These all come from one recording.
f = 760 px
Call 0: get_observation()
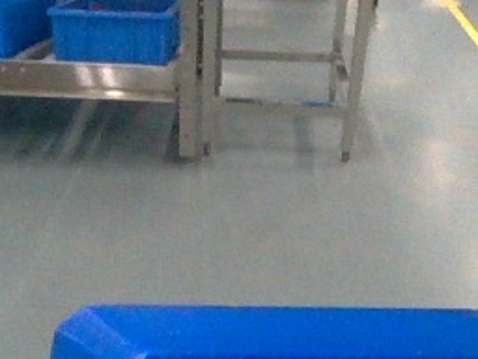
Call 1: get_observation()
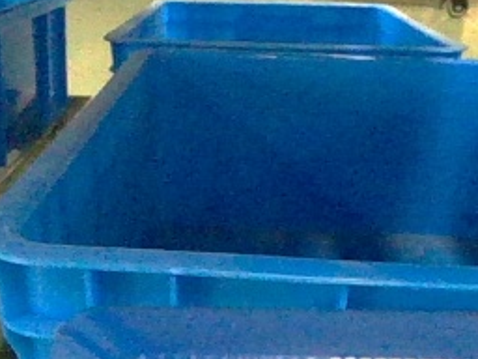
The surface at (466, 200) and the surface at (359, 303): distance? about 0.45 meters
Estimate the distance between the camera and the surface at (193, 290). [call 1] about 0.23 meters
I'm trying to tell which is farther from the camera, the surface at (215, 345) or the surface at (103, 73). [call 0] the surface at (103, 73)
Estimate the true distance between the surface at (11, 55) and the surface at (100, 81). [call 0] about 0.30 meters
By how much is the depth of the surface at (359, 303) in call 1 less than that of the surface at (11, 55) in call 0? 2.09 meters
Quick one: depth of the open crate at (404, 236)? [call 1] about 0.66 meters
